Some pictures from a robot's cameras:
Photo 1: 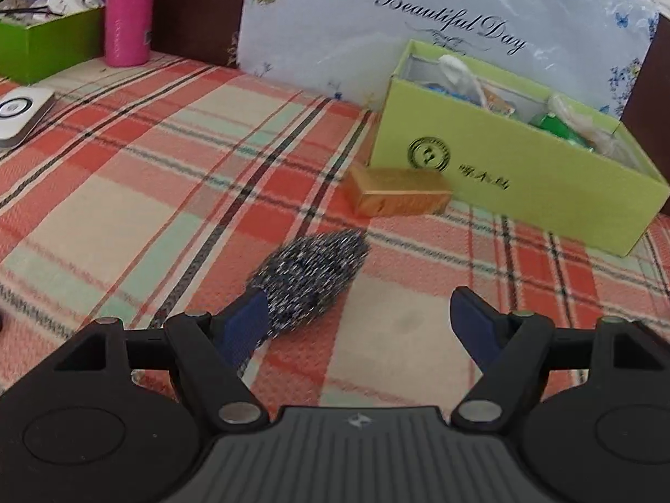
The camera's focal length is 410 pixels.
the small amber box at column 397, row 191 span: 8.9 cm
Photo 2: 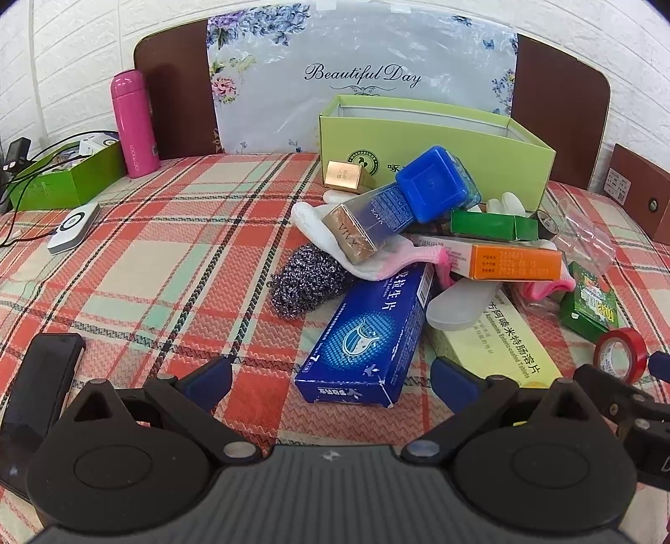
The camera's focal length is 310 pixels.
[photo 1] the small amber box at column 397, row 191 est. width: 3.8 cm
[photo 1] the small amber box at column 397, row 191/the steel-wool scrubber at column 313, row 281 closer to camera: the steel-wool scrubber
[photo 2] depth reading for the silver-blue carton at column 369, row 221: 21.0 cm
